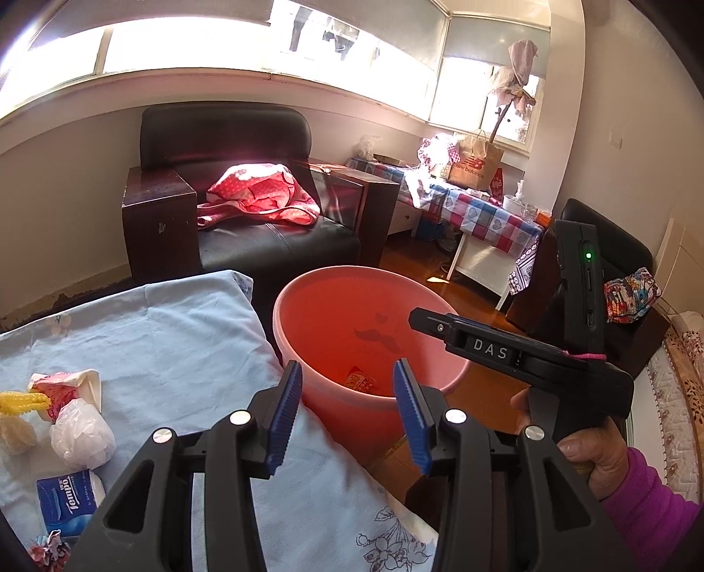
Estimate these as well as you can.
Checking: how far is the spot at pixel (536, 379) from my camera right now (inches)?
About 4.4 inches
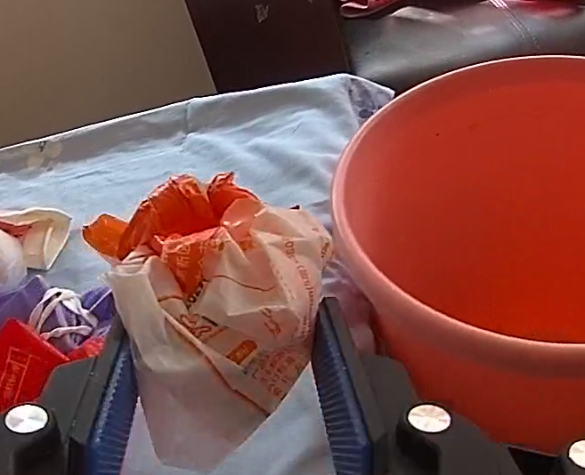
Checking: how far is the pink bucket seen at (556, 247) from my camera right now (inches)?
About 14.2 inches
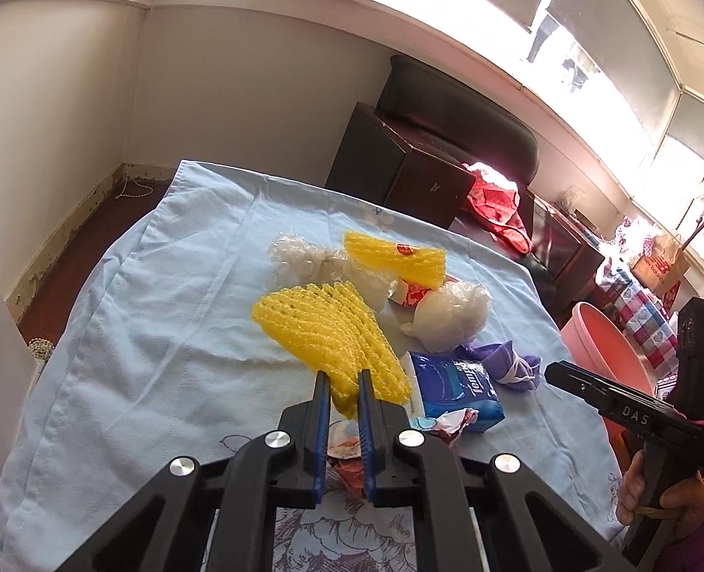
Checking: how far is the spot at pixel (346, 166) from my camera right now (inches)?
About 41.1 inches
